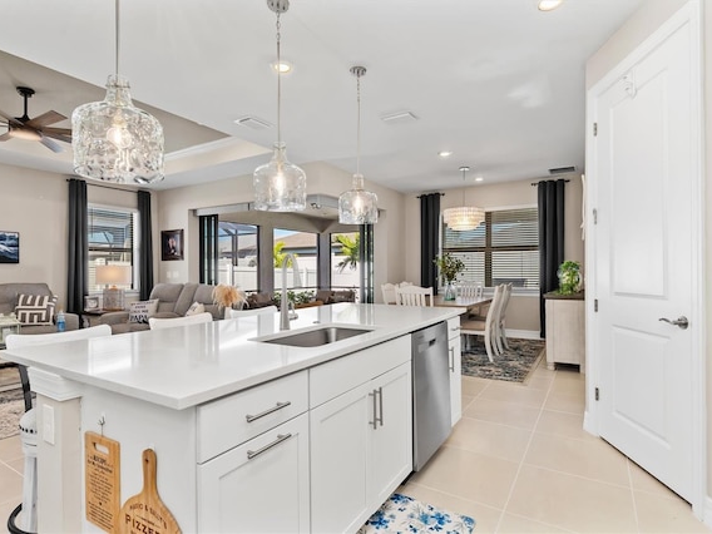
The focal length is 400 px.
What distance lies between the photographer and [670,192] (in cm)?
212

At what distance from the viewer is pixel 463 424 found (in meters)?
3.05

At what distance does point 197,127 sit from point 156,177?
10.4ft

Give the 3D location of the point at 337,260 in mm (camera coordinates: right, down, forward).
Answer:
(-513, -193, 11134)

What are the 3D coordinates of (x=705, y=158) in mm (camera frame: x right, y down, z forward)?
(1688, -524, 1909)

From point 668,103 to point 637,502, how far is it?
2.10m

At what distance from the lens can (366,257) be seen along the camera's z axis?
715 centimetres

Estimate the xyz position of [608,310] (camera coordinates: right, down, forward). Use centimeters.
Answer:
(170, 29, 266)

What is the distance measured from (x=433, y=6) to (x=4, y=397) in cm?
486

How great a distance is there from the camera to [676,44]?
6.74ft

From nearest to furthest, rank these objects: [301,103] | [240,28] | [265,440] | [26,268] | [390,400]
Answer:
[265,440] → [390,400] → [240,28] → [301,103] → [26,268]

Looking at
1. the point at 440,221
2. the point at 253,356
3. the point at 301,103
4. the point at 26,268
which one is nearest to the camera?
the point at 253,356

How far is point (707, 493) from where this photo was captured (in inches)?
73.5

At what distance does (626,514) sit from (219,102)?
3991 mm

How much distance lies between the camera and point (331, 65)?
9.57 feet

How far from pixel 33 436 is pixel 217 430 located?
47.3 inches

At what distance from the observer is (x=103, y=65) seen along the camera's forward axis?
2838 mm

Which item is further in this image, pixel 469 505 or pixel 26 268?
pixel 26 268

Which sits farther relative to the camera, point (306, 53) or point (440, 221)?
point (440, 221)

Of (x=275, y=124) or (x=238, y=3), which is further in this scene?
(x=275, y=124)

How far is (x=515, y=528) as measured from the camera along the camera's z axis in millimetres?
1846

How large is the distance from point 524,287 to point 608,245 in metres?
4.53

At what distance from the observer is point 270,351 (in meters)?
1.58
